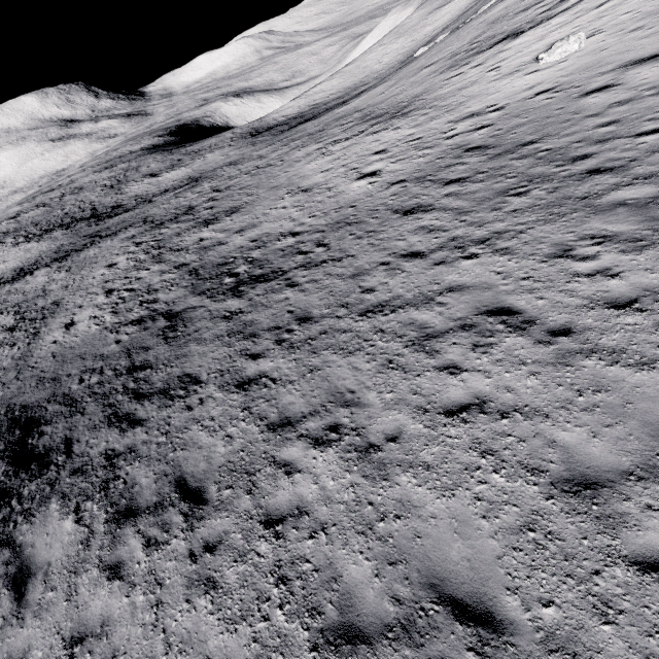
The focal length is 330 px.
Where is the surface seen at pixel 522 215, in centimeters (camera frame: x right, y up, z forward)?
(585, 345, 998)

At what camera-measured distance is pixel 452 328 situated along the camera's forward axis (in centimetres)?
806

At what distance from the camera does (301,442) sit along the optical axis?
7.39 metres

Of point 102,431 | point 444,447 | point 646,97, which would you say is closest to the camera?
point 444,447

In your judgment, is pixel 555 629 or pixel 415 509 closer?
pixel 555 629

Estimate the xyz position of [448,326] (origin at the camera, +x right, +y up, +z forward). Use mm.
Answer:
(2944, 64, 8156)

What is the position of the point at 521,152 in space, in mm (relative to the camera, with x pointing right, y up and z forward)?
(7312, 6724, 12547)

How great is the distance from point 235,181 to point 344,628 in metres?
33.1

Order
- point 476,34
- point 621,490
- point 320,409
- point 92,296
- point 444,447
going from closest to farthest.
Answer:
point 621,490 → point 444,447 → point 320,409 → point 92,296 → point 476,34

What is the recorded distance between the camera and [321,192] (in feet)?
62.8

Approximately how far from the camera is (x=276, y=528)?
6.20m

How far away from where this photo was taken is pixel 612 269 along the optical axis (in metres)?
7.39

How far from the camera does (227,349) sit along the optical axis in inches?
439

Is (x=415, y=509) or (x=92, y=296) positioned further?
(x=92, y=296)

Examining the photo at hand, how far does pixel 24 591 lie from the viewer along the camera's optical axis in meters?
7.13

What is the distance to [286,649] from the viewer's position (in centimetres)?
487

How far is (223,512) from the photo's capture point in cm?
685

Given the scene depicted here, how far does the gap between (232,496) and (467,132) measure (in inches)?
716

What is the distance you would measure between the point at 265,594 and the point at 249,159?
4066 centimetres

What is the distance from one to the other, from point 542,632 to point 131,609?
677 cm

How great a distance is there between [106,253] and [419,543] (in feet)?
103

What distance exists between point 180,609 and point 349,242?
11.8 meters

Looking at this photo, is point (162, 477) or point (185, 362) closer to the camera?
point (162, 477)
